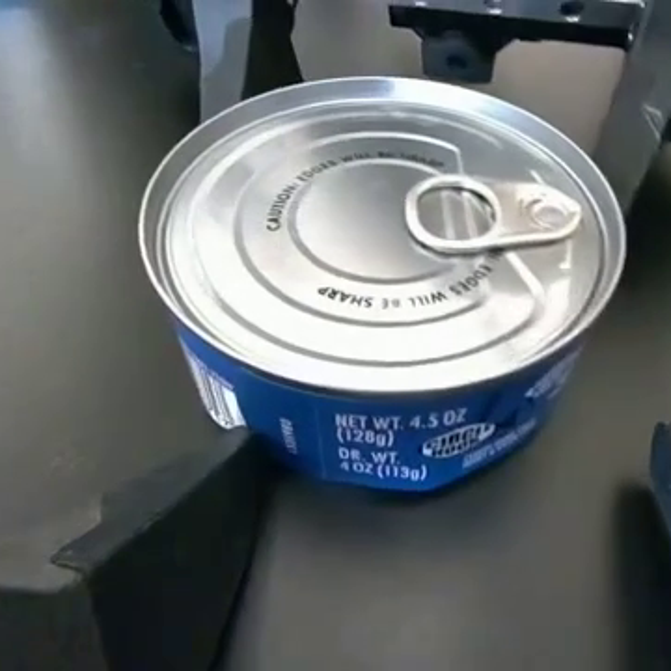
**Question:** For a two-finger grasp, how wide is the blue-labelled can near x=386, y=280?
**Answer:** Approximately 7.7 centimetres.

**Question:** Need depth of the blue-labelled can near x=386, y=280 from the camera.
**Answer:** Approximately 9.5 centimetres.

